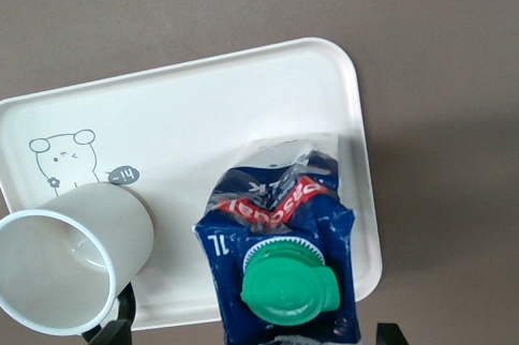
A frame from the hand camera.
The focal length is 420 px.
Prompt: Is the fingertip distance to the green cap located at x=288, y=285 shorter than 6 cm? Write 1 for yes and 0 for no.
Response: 1

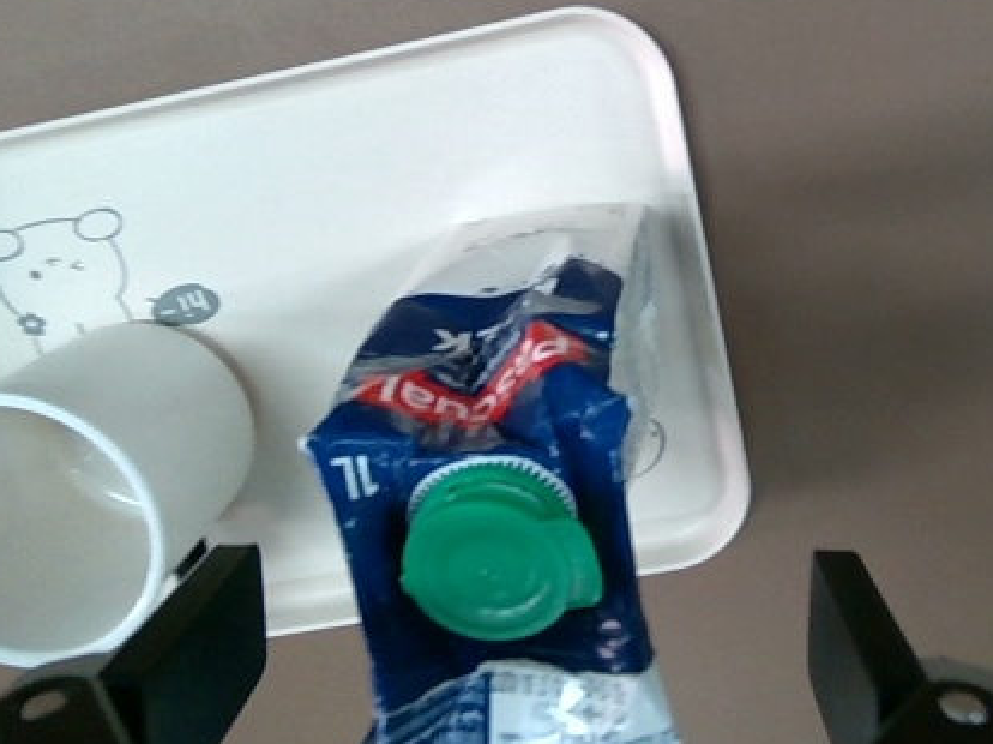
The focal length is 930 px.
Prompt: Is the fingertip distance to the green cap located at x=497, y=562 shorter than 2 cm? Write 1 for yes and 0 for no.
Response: 1

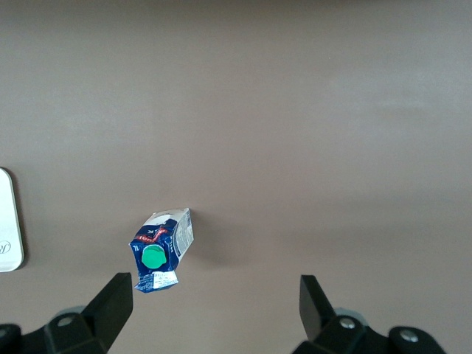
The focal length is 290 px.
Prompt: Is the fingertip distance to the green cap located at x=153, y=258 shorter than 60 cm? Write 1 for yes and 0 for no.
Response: 1

